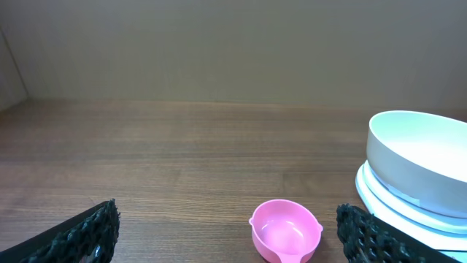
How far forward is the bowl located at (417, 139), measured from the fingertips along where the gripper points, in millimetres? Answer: about 243 millimetres
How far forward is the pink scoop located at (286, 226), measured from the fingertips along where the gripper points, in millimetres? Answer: about 133 millimetres
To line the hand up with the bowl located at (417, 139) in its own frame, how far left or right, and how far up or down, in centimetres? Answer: right 27.8 centimetres, then down 9.4 centimetres
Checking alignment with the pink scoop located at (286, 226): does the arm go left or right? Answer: right
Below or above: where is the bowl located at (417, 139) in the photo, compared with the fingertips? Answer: above
